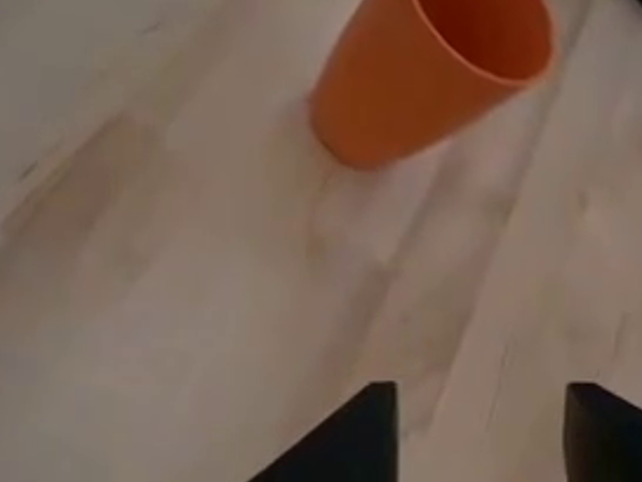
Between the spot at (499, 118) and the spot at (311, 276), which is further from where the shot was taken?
spot at (499, 118)
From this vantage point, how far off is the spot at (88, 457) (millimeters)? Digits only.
273
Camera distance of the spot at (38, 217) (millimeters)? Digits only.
300
